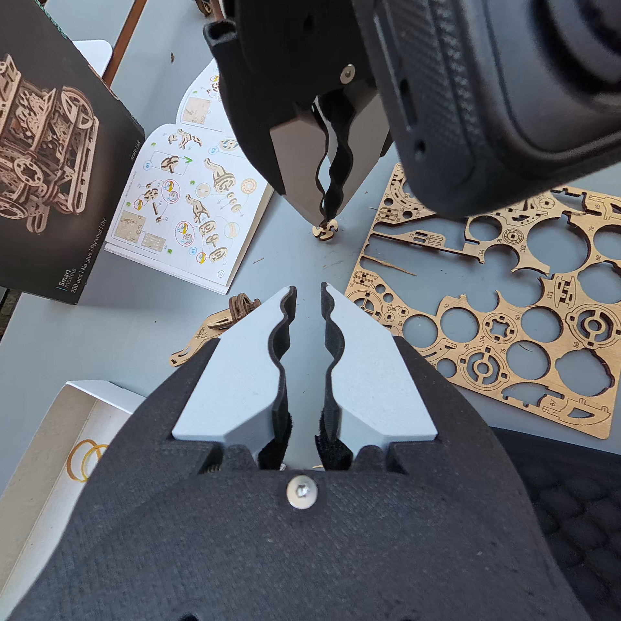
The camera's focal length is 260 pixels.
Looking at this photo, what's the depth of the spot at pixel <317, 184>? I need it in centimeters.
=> 14.8 centimeters
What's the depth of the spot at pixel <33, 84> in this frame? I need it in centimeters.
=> 18.6 centimeters
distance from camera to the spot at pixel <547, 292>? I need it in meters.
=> 0.181 meters
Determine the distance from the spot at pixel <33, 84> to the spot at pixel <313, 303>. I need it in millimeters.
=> 255 millimeters
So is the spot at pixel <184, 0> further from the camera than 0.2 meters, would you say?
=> yes
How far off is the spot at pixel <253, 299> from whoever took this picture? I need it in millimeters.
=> 220 millimeters
